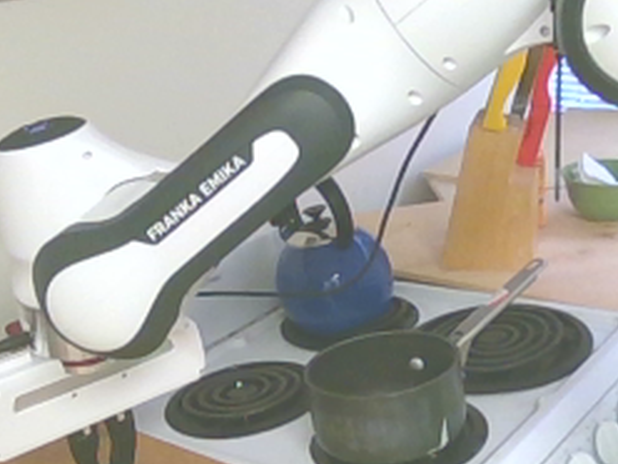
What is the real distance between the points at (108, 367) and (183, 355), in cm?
6.8
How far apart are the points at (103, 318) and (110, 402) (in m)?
0.22
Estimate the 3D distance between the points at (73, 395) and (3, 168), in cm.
20.0
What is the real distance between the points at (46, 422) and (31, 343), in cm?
7.0
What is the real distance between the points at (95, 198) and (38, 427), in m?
0.20
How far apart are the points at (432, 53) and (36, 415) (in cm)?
44.3
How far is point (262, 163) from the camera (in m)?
0.61
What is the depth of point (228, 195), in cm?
62.0
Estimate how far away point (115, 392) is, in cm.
85.1
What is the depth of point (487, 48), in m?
0.60
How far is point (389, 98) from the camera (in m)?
0.62
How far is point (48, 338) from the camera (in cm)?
78.1
